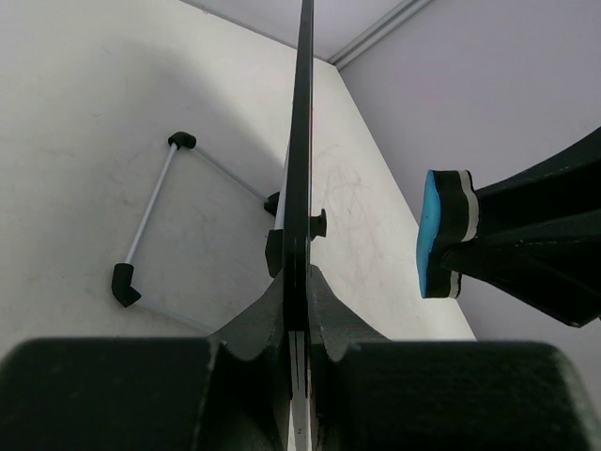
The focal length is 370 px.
**Depth reading at the small layered eraser at pixel 438,235? Give it in centimeters. No need to be exact.**
18

**Can you tell how far point 320,419 is from the camera? Give it in centimeters. No need to be exact.**
6

**Give the depth of point 402,84 relative to the camera. Give it in centimeters. No need to be exact.**
78

**is point 583,290 nearer to camera compared to point 547,321
Answer yes or no.**
Yes.

**does point 45,323 sit further than 8 centimetres away from the lens
Answer yes or no.**
Yes.

**Tell me the distance between the small layered eraser at pixel 438,235 and point 446,94. Give it in centimeters. No need to be exact.**
67

